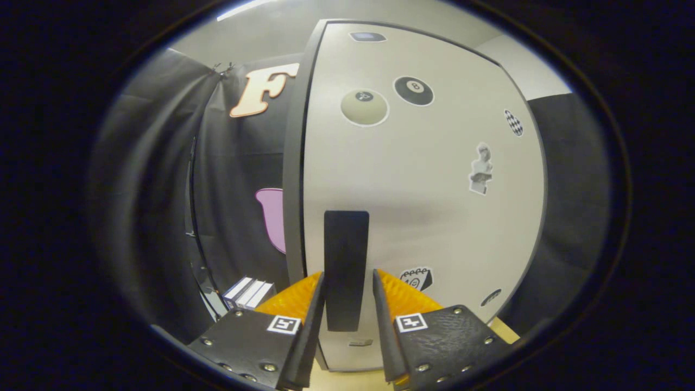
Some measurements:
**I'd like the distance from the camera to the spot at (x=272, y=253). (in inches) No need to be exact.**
Roughly 23in.

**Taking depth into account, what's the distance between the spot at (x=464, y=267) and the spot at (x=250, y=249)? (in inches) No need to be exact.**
Roughly 27in.

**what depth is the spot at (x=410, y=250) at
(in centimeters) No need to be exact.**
Roughly 13cm.

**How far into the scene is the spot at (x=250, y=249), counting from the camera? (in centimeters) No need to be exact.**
Roughly 59cm.

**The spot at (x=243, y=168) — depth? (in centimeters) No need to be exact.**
Roughly 54cm.

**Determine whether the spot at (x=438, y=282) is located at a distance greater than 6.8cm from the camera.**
Yes.

